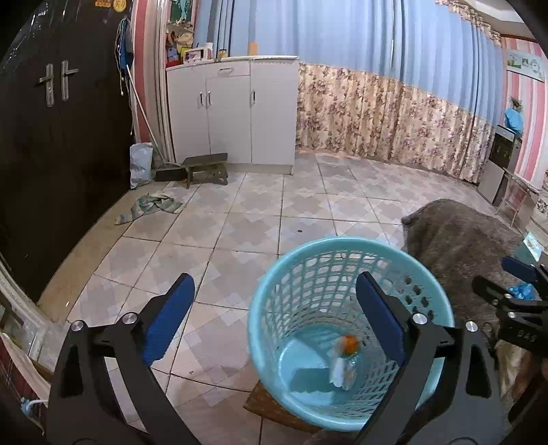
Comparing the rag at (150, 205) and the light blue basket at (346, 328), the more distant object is the rag.
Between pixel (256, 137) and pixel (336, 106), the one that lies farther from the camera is pixel (336, 106).
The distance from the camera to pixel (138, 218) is 1.1 metres.
